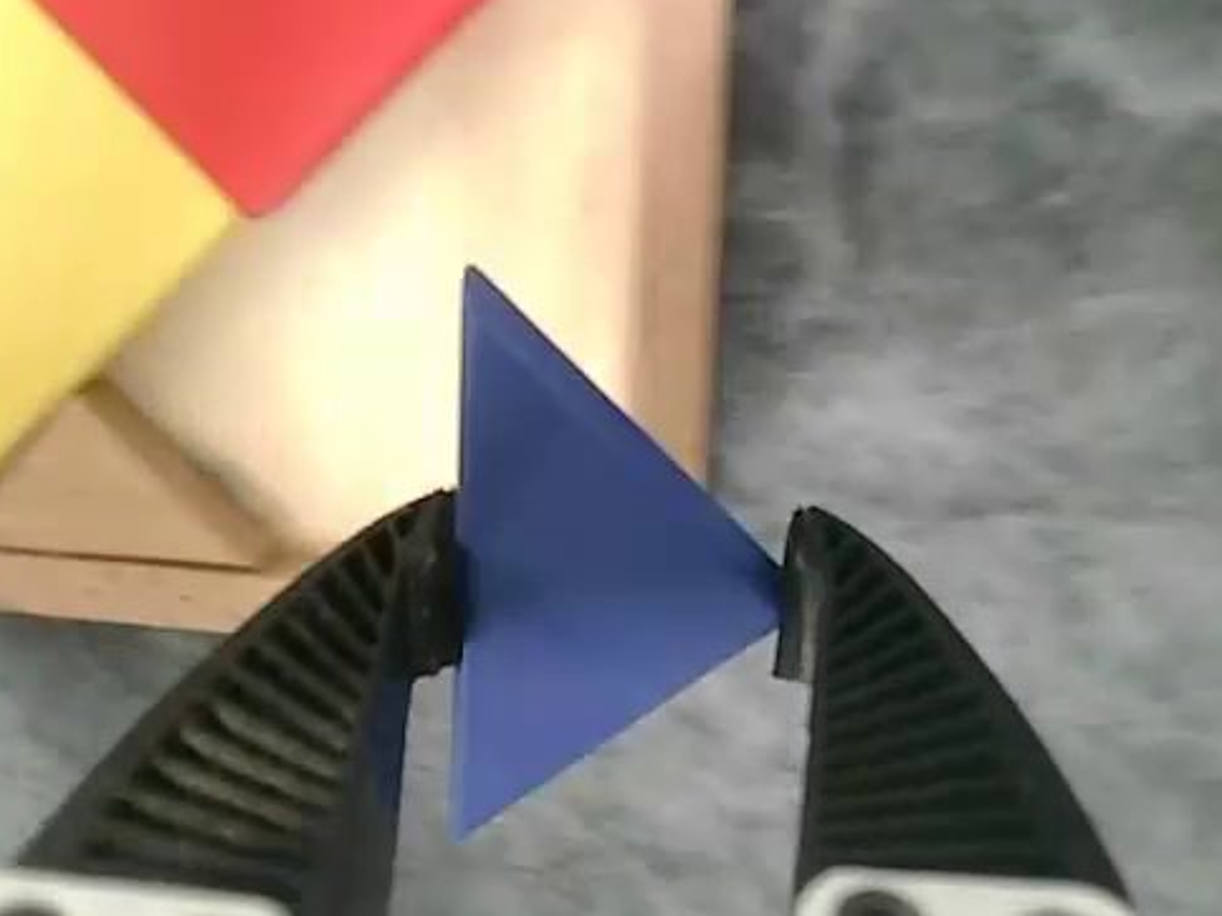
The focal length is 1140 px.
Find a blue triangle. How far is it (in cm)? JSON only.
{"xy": [616, 585], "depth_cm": 11.8}
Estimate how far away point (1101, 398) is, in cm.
15.5
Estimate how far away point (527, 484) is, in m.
0.113
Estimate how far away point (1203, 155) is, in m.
0.144
